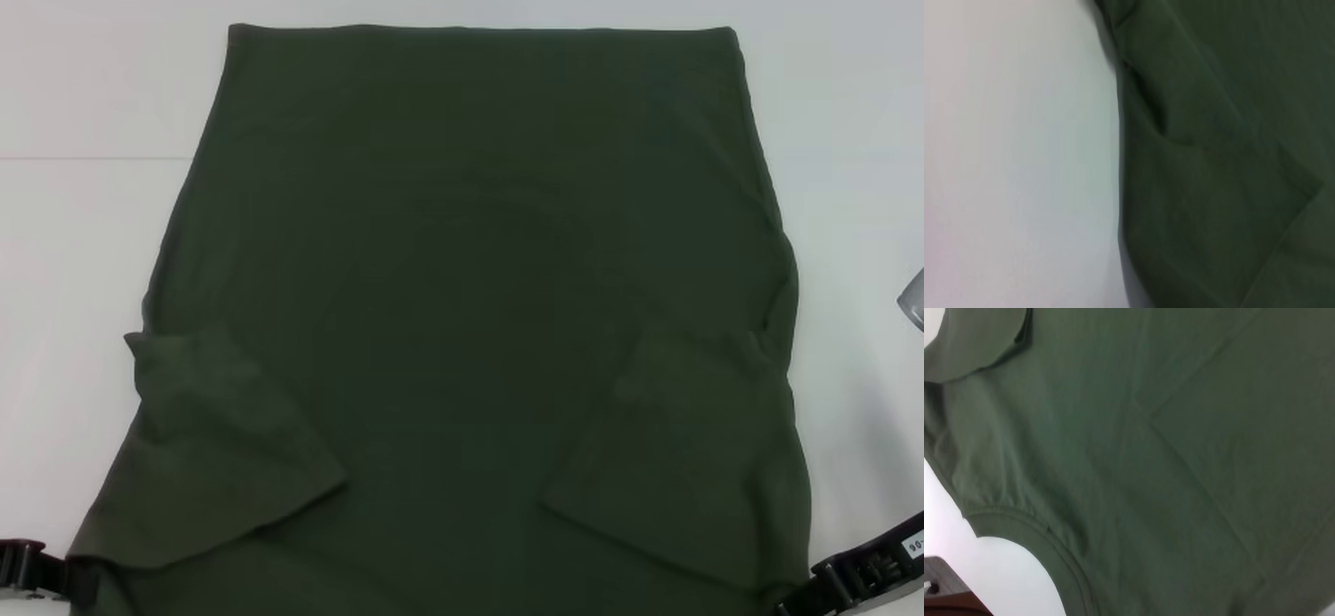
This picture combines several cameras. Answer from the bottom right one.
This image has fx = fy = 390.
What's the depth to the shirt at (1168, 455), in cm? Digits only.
24.5

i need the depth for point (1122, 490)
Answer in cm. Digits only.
26.6

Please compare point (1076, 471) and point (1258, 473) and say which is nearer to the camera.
point (1258, 473)

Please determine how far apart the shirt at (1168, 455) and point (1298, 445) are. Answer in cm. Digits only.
7.7

